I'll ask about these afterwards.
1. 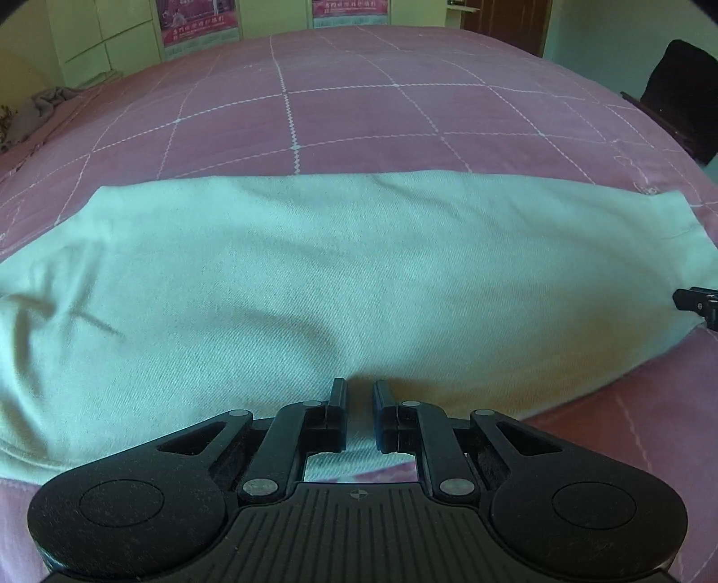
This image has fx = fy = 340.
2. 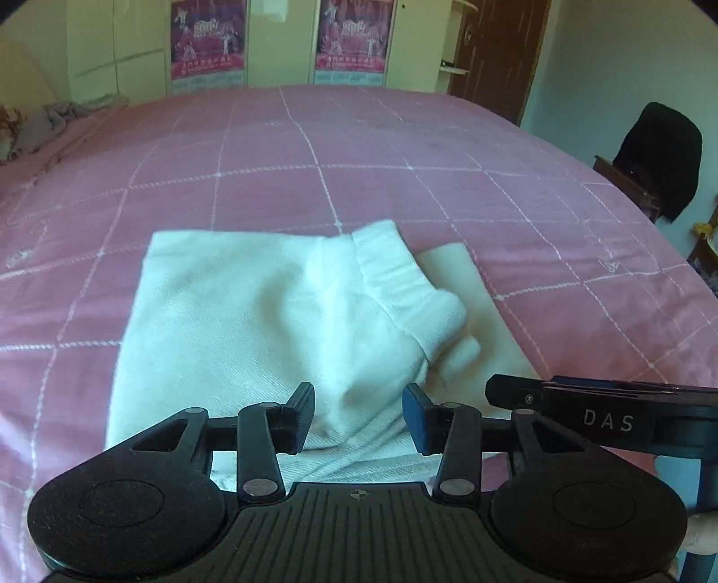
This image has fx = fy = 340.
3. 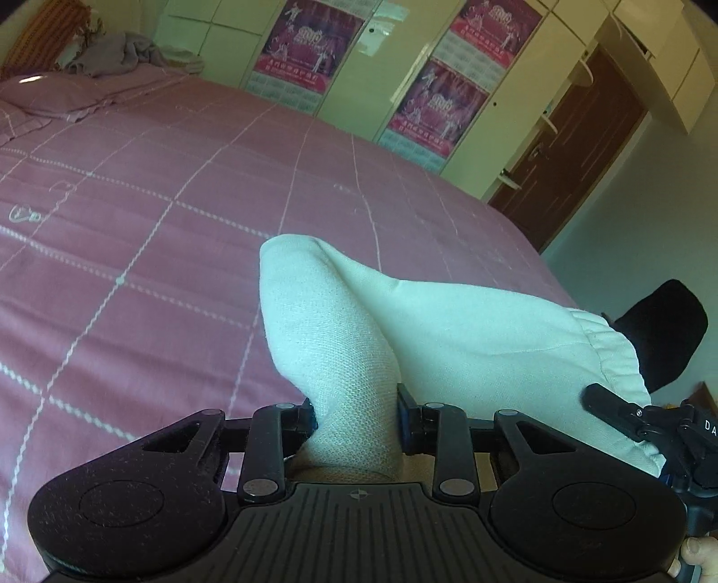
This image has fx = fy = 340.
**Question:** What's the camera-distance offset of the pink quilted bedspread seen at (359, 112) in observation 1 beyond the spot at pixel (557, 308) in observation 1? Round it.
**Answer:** around 16 cm

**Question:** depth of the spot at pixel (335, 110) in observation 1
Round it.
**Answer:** around 33 cm

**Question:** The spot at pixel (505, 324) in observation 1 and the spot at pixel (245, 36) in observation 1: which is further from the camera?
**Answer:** the spot at pixel (245, 36) in observation 1

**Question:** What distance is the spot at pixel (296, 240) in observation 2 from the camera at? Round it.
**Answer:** around 33 cm

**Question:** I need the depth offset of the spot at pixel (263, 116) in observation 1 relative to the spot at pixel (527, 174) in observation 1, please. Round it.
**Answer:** around 8 cm

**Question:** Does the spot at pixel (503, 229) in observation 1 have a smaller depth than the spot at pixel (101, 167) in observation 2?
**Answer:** yes

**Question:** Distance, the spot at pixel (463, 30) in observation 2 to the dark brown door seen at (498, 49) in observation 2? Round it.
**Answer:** around 38 cm

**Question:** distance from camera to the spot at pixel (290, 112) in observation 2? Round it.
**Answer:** around 77 cm

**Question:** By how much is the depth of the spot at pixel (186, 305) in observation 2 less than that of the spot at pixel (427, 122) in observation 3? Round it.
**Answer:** 129 cm

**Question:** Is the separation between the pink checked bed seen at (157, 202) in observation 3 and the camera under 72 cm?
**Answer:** yes

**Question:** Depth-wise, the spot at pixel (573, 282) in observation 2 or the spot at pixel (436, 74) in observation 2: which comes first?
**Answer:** the spot at pixel (573, 282) in observation 2

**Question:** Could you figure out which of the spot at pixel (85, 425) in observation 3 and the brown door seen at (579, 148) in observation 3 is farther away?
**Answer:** the brown door seen at (579, 148) in observation 3

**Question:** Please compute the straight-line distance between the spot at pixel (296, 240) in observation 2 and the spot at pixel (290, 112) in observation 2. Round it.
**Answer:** around 64 cm

